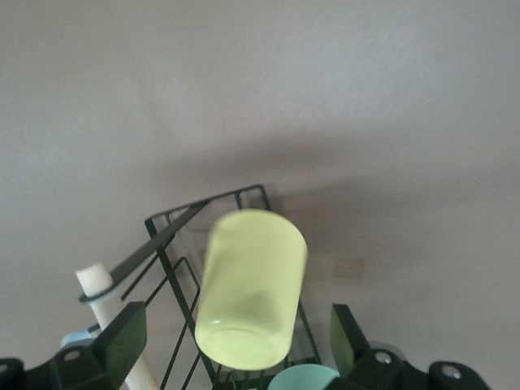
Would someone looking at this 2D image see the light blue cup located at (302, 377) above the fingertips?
nope
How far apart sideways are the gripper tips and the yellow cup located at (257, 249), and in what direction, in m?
right by 0.008 m
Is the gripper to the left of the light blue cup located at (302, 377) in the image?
yep
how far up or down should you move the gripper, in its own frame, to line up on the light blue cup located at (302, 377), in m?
down by 0.105 m
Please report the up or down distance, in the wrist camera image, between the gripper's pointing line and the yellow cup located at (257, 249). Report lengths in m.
up by 0.020 m
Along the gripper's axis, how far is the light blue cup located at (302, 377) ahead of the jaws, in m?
roughly 0.089 m
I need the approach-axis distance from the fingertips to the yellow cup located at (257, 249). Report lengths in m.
roughly 0.042 m
